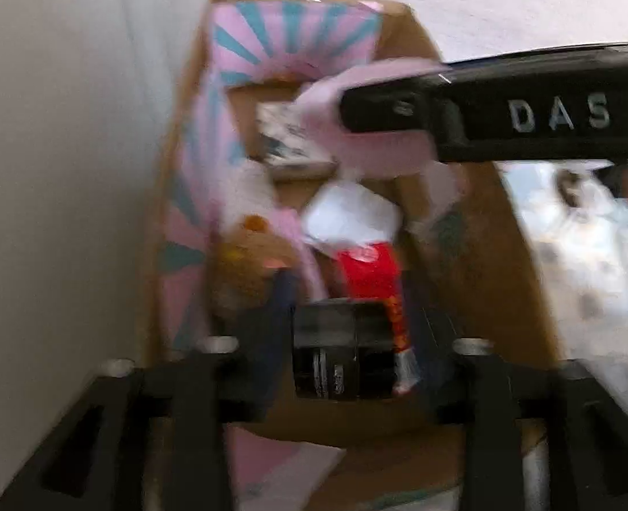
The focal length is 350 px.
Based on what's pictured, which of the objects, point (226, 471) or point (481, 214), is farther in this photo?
point (481, 214)

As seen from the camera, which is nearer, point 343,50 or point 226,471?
point 226,471

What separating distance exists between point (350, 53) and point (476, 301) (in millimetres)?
247

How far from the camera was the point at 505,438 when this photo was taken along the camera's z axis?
56 millimetres

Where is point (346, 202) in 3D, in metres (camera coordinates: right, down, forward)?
(0.027, -0.043, 0.291)

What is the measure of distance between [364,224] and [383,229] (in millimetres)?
16

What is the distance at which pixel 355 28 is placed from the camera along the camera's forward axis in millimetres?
270

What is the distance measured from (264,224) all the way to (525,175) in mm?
295

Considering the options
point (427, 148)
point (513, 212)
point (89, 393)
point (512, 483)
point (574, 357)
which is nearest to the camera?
point (512, 483)

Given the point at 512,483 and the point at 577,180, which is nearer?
the point at 512,483

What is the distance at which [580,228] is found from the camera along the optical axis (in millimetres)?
318

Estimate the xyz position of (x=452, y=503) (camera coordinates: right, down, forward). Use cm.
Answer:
(9.7, 19.3, 20.7)

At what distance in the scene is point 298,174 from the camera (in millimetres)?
304

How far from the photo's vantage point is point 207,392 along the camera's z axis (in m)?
0.07

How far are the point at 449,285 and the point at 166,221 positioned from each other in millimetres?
190

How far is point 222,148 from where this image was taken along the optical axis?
0.897ft

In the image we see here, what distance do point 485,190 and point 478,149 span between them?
4.21 inches

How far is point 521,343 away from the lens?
0.18 m

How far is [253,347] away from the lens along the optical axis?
0.302ft

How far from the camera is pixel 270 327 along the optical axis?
0.332 feet

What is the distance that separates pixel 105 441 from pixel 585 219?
1.471ft

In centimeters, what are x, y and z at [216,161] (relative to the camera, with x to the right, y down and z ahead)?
(-7.7, -7.1, 26.3)

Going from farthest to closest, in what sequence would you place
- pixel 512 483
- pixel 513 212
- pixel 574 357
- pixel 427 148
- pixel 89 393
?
pixel 574 357 → pixel 513 212 → pixel 427 148 → pixel 89 393 → pixel 512 483
